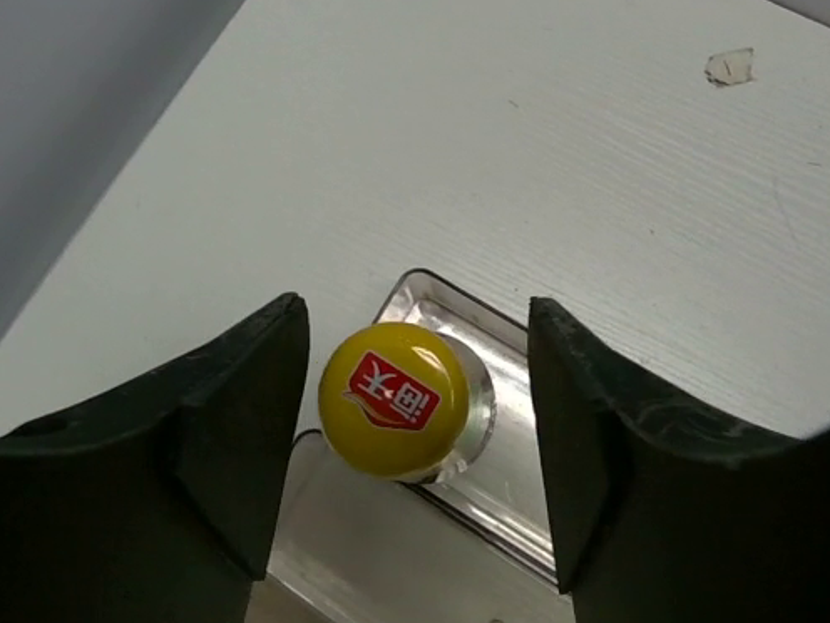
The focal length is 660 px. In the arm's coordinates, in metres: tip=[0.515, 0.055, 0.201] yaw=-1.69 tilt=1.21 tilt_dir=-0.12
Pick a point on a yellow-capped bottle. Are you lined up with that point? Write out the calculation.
Yellow-capped bottle: at (405, 392)
Where the gripper would land if lowered straight down: (415, 309)
Offset right in the image ≈ -0.002 m
Offset up in the image ≈ -0.019 m
Image right, in the arm's axes = (cos(yaw), sin(yaw)) = (cos(-1.69), sin(-1.69)) = (-0.119, -0.993)
Image up, in the arm's axes = (-sin(yaw), cos(yaw)) = (0.993, -0.119)
Move = offset right × image right + offset up × image up = -0.002 × (-0.119, -0.993) + (-0.019) × (0.993, -0.119) = (-0.019, 0.004) m
New position = tip + move = (0.515, 0.055) + (-0.019, 0.004) = (0.496, 0.059) m
Distance to move = √((-0.019)² + 0.004²) = 0.019 m
Lined up (within 0.02 m)? 0.019 < 0.02, so yes
